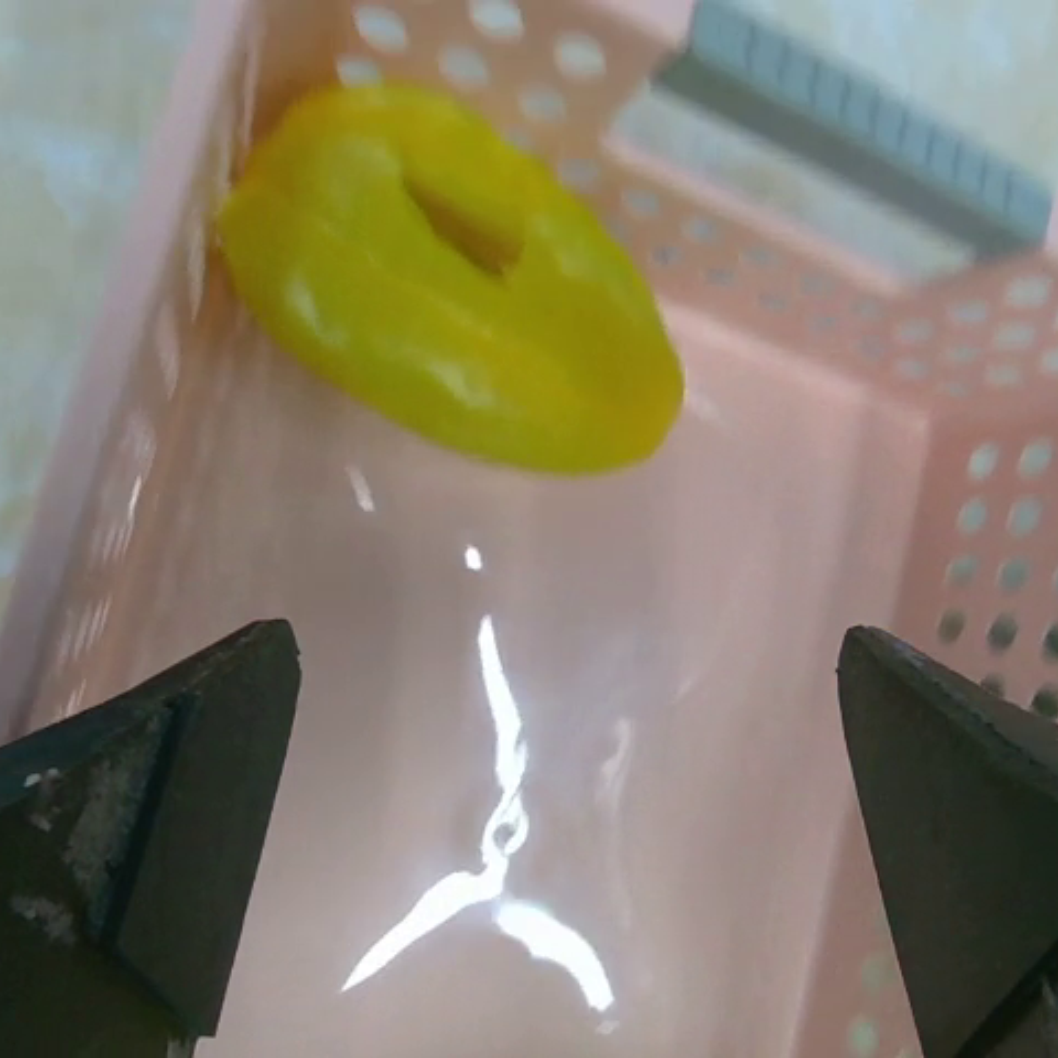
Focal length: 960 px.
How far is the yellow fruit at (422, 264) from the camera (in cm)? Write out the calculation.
True span ≈ 8.7 cm
Opposite edges: (260, 142), (660, 442)
Apparent span = √((660 − 260)² + (442 − 142)²) = 500 px
Depth = focal length × true span / apparent span = 960 × 8.7 / 500 = 16.7 cm
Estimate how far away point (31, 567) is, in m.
0.11
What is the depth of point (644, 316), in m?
0.18
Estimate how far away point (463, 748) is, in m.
0.22
